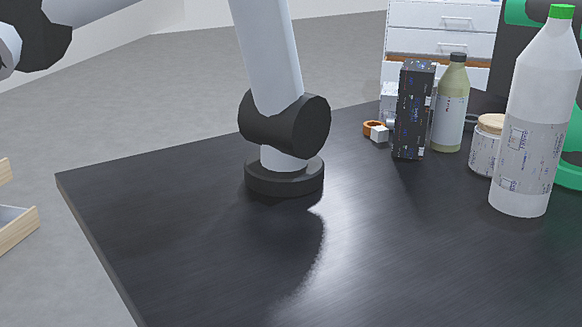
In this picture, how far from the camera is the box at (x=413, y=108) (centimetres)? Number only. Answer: 94.2
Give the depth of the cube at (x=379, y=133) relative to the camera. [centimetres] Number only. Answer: 104.5
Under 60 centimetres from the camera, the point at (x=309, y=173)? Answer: No.
